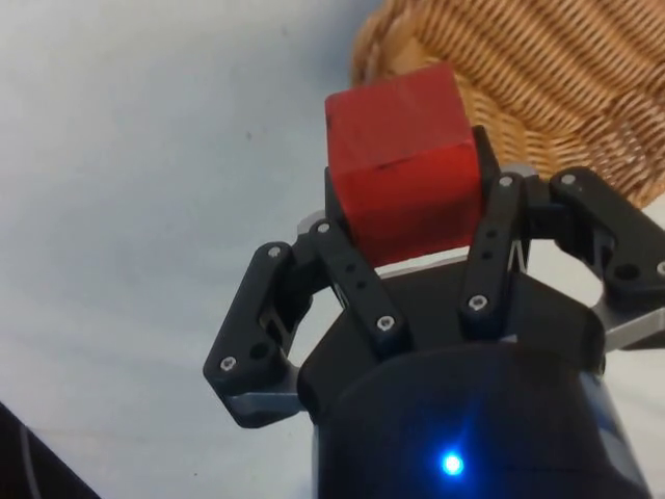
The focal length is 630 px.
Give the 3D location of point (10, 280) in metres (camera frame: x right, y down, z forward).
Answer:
(-0.236, 0.014, 0.465)

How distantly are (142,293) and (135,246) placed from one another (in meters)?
0.050

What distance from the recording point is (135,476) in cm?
69.8

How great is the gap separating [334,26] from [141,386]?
0.376 m

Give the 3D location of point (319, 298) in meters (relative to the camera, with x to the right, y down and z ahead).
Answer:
(-0.012, 0.030, 0.499)

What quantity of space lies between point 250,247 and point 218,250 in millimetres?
23

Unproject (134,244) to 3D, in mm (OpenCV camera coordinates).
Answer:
(-141, -11, 446)

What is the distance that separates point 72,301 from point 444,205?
38.3cm

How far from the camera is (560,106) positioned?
0.365 meters

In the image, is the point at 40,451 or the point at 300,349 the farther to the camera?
the point at 40,451

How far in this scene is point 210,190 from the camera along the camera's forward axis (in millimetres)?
414

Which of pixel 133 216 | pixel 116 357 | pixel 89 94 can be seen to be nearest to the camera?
pixel 89 94

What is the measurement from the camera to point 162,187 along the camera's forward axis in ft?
1.348

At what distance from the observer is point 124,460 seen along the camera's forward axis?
26.38 inches

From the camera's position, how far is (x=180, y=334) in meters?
0.521

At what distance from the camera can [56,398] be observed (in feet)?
1.901

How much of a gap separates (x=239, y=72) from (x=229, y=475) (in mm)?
497

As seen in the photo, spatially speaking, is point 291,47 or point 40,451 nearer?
point 291,47

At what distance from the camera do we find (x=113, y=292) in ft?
1.576

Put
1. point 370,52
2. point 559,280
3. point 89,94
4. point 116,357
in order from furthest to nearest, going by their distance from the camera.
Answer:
point 116,357
point 559,280
point 89,94
point 370,52

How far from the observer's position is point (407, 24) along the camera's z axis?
28.2cm

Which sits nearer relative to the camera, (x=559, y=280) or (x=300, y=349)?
(x=559, y=280)

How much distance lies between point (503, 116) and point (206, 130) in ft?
0.574
